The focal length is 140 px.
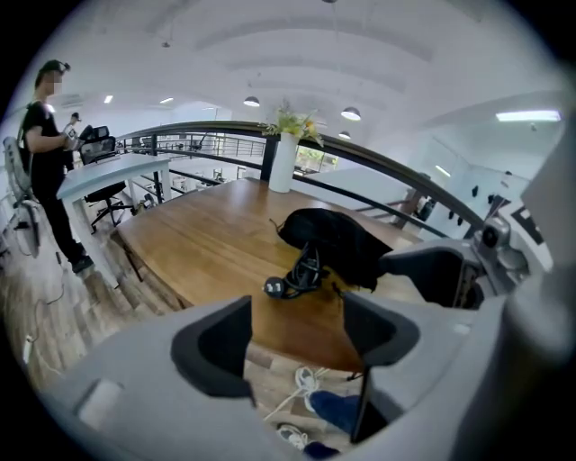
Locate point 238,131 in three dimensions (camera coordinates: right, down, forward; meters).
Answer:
(-0.317, -0.573, 0.658)

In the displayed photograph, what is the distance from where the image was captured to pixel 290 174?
0.559 metres

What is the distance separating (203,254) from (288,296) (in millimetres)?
164

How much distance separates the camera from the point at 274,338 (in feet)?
0.448

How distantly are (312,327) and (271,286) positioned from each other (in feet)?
0.259

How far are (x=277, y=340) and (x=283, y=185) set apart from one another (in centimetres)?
54.1

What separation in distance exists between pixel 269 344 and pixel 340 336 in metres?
0.096

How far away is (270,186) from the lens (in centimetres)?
58.2

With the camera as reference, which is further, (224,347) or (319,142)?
(319,142)

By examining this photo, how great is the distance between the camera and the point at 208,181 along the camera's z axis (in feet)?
2.966

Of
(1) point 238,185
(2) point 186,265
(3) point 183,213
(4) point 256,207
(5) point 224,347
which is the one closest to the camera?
(5) point 224,347

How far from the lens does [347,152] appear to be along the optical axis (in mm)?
578

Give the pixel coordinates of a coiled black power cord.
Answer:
[302,271]

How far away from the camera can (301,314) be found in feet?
0.562

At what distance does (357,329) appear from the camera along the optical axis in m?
0.063

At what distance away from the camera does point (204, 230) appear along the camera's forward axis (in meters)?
0.268

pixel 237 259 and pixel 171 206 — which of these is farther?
pixel 171 206

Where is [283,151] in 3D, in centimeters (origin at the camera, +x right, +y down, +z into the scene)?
(-3.5, -31.2, 50.0)
